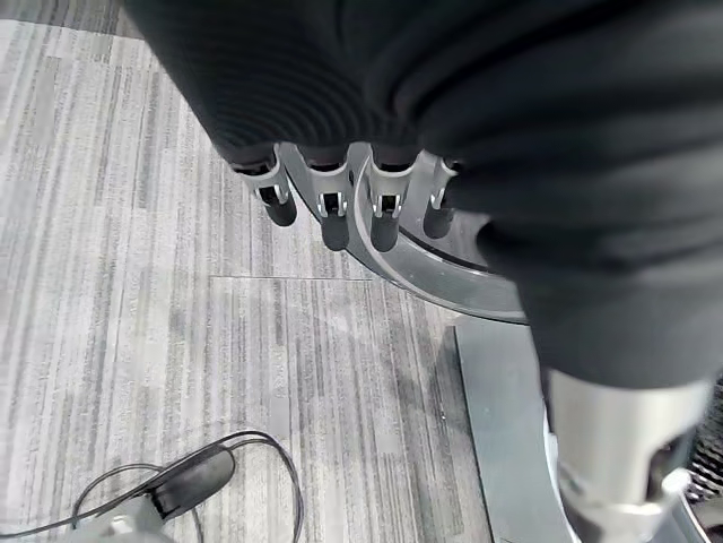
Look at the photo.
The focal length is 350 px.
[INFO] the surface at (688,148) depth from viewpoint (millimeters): 46
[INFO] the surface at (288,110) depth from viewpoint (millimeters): 74
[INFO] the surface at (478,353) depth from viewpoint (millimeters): 631
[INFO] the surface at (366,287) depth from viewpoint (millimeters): 680
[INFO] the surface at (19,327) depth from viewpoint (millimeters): 504
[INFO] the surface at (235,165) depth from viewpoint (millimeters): 109
